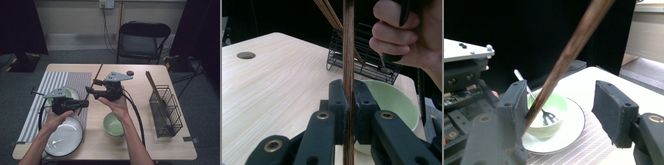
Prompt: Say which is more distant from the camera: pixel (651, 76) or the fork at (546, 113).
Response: pixel (651, 76)

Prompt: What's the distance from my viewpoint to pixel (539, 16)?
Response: approx. 1.33 m

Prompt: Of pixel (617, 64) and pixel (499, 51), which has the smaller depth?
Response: pixel (499, 51)

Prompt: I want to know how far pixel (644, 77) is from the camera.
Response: approx. 1.67 m

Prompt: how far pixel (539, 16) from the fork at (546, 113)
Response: approx. 1.18 m

